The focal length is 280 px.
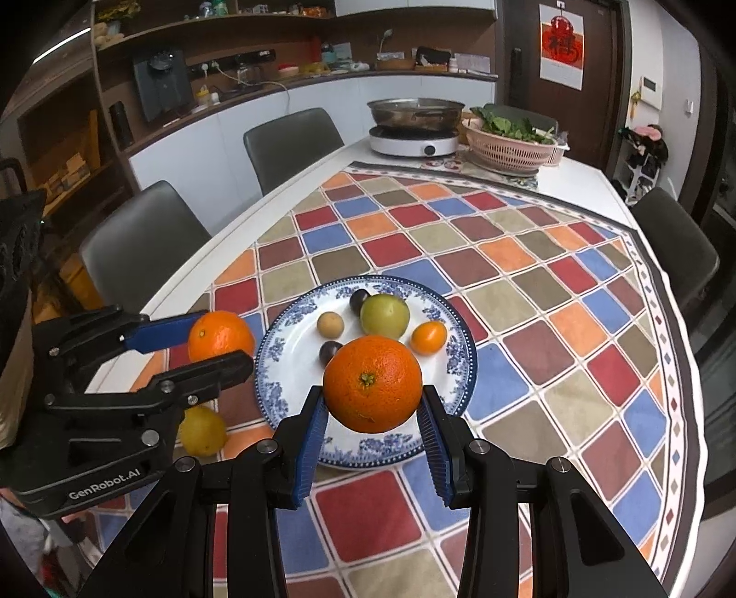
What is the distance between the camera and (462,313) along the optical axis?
308mm

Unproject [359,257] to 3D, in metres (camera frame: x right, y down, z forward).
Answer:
(-0.017, -0.083, 0.387)

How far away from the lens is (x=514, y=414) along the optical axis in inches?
8.90

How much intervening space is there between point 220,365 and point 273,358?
16.6cm

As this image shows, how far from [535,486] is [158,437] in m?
0.12

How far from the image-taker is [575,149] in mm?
1454

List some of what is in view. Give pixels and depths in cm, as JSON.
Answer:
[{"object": "orange", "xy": [373, 383], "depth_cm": 10.2}]

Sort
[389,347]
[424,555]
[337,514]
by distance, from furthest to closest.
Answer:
[337,514] > [424,555] > [389,347]

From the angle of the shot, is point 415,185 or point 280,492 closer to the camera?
point 280,492

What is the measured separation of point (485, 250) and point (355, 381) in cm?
34.7

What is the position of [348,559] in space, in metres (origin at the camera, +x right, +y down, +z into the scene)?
(-0.018, 0.187, 0.159)

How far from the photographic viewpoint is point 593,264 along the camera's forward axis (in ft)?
1.14

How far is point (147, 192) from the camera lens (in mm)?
576

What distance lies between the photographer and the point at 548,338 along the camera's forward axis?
274 mm

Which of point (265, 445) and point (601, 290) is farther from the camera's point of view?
point (601, 290)

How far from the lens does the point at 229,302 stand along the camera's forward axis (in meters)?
0.35

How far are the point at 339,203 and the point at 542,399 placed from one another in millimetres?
460

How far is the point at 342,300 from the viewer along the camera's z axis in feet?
1.07
